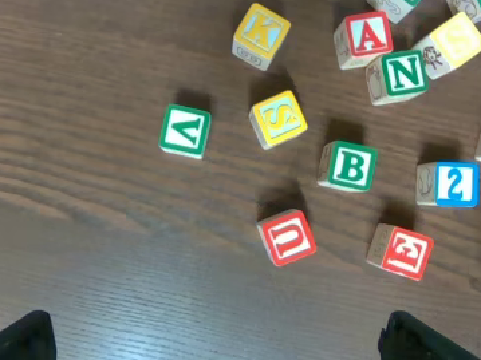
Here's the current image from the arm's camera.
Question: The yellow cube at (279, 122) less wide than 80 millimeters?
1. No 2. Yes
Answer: 2

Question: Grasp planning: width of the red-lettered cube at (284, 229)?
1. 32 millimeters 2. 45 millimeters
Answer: 1

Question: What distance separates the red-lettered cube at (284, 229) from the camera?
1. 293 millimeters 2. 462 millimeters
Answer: 1

